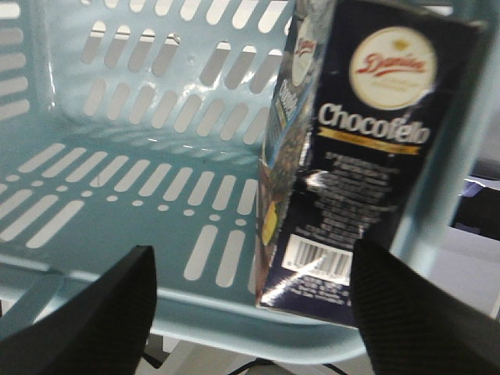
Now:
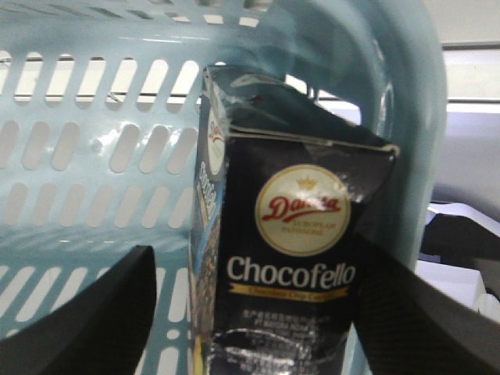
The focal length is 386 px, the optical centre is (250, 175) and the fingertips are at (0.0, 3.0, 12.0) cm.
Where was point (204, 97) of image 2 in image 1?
[295, 17]
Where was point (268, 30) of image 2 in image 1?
out of view
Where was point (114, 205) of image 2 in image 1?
[199, 115]
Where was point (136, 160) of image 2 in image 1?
[223, 75]
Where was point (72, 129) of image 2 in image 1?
[173, 38]
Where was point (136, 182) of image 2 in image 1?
[221, 96]
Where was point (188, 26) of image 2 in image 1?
out of view
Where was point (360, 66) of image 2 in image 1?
out of view
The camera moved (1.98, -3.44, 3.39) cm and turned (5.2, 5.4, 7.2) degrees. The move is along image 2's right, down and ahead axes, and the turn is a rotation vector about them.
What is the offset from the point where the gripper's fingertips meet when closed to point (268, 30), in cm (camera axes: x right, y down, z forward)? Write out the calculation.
In image 1: out of view, so can't triangulate
Depth ≈ 18.9 cm
Right of the camera = (x − centre x) × depth / focal length = (268 − 250) × 18.9 / 386 = 0.9 cm
Down from the camera = (y − centre y) × depth / focal length = (30 − 175) × 18.9 / 386 = -7.1 cm
Offset = (right, down, depth) − fingertips = (0.9, -7.1, 18.9) − (0.0, 3.0, 12.0) = (0.9, -10.1, 6.9) cm
Between the fingers? no
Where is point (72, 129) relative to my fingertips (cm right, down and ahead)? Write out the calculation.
In image 1: (173, 38)
Lens distortion: small
Corrected for the turn = (173, 38) rotated by (-5.2, -5.4, -7.2) degrees = (122, 86)
Shift in x = 122 − 72 = 50 px
Pixels from centre = 122 − 250 = -128 px
Depth = (focal length × move right − pixels from centre × move ahead) / shift = (386 × 1.98 − (-128) × 3.39) / 50 = (764.28 − (-433.92)) / 50 = 1198.2 / 50 = 24.0 cm
Right of the camera = (x − centre x) × depth / focal length = (72 − 250) × 24.0 / 386 = -11.1 cm
Down from the camera = (y − centre y) × depth / focal length = (129 − 175) × 24.0 / 386 = -2.9 cm
Offset = (right, down, depth) − fingertips = (-11.1, -2.9, 24.0) − (0.0, 3.0, 12.0) = (-11.1, -5.9, 12.0) cm
Between the fingers? no
